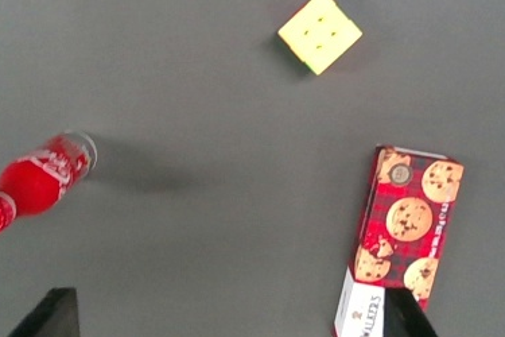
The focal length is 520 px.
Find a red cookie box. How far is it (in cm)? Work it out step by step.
Position in the image: (415, 185)
Edge pixels: (355, 248), (436, 267)
Size in pixels = √((436 - 355)² + (267 - 248)²) = 83 px
True size ≈ 9.0 cm
Depth = focal length × true size / size in pixels = 520 × 9.0 / 83 = 56.4 cm
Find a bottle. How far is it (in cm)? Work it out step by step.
Position in the image: (31, 185)
Edge pixels: (16, 159), (46, 209)
Size in pixels = √((46 - 16)² + (209 - 159)²) = 58 px
True size ≈ 5.1 cm
Depth = focal length × true size / size in pixels = 520 × 5.1 / 58 = 45.7 cm
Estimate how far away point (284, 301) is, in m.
0.597
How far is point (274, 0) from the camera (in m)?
0.537
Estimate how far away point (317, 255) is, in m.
0.588
